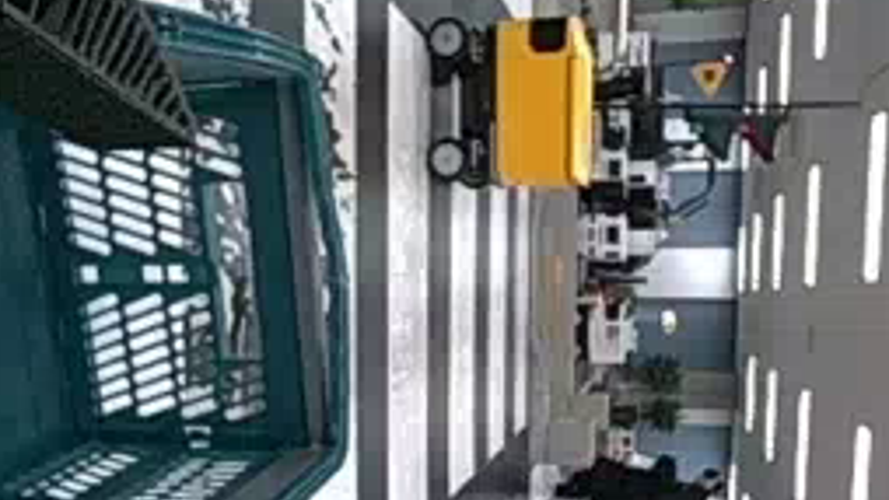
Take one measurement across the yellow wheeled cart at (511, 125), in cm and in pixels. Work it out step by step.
Physical size: about 69.7 cm
Opposite edges: (511, 22), (511, 183)
Size in the image = 183 - 22 = 161 px
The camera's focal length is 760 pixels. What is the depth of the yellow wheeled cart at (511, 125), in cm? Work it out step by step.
Distance from the camera = focal length * physical size / size in the image = 760 * 69.7 / 161 = 329.0 cm
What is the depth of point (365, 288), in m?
2.818
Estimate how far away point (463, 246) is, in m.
4.187
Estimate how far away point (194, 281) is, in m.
0.381
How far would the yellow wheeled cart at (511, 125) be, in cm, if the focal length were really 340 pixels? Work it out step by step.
Distance from the camera = focal length * physical size / size in the image = 340 * 69.7 / 161 = 147.2 cm
